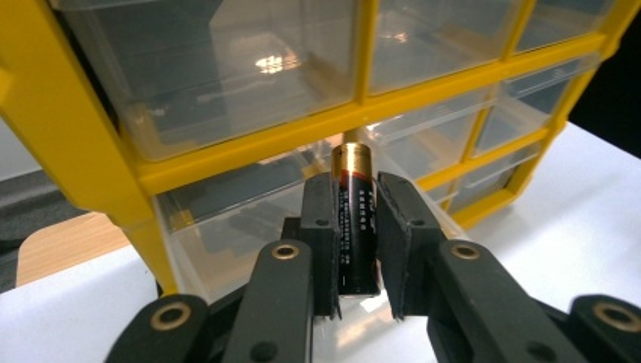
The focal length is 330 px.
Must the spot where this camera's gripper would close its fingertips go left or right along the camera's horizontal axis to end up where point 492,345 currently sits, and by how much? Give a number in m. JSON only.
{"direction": "right", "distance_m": 0.017}

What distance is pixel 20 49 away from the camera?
0.303 feet

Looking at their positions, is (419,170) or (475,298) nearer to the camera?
(475,298)

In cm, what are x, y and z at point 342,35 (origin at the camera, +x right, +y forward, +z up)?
(1.0, 15.8, 7.1)

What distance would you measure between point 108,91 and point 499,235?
0.404 m

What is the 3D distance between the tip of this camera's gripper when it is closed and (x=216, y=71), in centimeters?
8.1

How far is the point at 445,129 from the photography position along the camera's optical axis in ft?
0.811

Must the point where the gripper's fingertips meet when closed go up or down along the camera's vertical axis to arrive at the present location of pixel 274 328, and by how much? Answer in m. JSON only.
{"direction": "down", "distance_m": 0.016}

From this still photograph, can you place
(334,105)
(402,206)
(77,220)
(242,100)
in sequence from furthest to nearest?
(77,220) → (334,105) → (242,100) → (402,206)

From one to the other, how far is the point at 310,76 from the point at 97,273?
0.329 metres

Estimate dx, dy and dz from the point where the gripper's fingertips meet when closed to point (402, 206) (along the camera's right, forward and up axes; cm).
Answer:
(1.2, -2.6, 0.1)

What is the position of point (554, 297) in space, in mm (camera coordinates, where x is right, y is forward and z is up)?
(238, 332, -118)

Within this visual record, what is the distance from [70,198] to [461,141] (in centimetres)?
26.1

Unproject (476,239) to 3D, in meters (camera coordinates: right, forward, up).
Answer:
(0.181, 0.380, -0.067)

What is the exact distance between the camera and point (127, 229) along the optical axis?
15.0 cm

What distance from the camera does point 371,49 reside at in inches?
6.49

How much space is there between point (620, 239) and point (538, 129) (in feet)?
0.606

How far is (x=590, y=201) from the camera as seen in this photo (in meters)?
0.424

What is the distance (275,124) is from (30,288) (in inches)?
13.61

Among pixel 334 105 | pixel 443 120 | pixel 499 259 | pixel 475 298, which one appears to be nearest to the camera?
pixel 475 298

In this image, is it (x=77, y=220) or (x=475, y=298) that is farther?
(x=77, y=220)

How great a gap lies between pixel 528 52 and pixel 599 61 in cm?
9.7

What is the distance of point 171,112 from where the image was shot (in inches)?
5.52

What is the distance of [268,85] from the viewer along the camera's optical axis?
15.5 cm

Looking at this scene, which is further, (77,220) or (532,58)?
(77,220)

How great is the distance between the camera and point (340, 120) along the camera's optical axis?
18.0 cm

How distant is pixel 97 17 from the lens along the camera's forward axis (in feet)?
0.355
